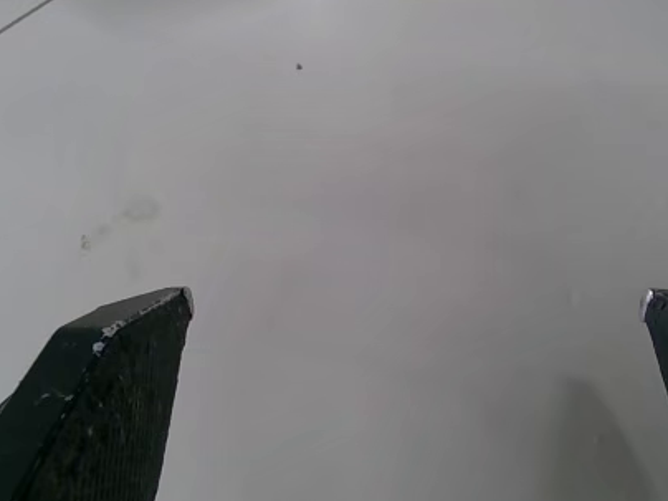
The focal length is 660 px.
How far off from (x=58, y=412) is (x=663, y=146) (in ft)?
0.43

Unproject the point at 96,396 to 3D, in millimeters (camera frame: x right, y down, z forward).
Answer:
(-25, 15, 68)

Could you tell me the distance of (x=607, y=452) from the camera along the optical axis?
0.11 metres

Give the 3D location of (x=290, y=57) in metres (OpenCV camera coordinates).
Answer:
(-0.013, -0.058, 0.198)

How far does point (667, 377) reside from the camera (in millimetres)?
91

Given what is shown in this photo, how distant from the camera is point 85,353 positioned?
0.07m

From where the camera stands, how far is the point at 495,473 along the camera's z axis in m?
0.11

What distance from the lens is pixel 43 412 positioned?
6.3cm

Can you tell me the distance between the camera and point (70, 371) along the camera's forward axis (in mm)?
68

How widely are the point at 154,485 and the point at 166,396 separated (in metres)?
0.01

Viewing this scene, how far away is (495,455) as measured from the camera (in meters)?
0.11

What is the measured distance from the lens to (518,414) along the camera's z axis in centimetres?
11.5

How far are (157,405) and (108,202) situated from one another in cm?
10.4

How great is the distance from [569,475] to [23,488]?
0.08 m

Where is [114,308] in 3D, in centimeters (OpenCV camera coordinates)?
(-2.9, 0.8, 8.8)

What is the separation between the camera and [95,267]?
164mm

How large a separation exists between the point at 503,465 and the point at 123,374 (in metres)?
0.07
